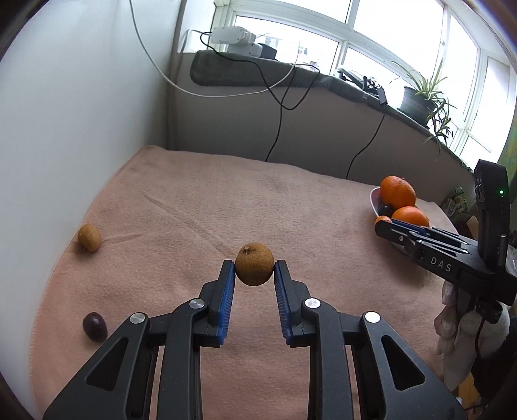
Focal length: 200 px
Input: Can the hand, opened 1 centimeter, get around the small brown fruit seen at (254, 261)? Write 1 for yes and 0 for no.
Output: 0
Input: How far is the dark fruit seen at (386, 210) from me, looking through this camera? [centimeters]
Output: It's roughly 26.8 centimeters from the lens.
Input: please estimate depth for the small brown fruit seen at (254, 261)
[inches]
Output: Its depth is about 4.4 inches.
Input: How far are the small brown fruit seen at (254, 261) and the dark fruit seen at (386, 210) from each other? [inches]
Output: Somewhere around 10.5 inches.
